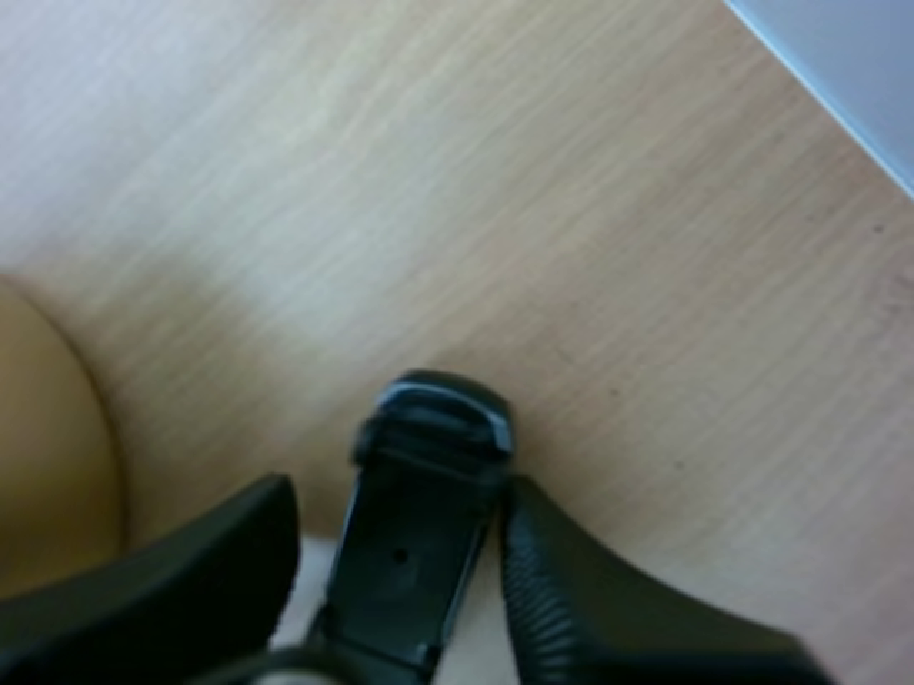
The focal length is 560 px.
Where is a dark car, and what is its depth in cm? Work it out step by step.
Location: (422, 535)
Edge pixels: (350, 505), (477, 553)
Size in the image = √((477 - 350)² + (553 - 505)²) = 136 px
True size ≈ 2.6 cm
Distance = focal length × true size / size in the image = 560 × 2.6 / 136 = 10.7 cm
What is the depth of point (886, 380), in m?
0.111
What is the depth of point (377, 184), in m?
0.128
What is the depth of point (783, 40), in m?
0.115
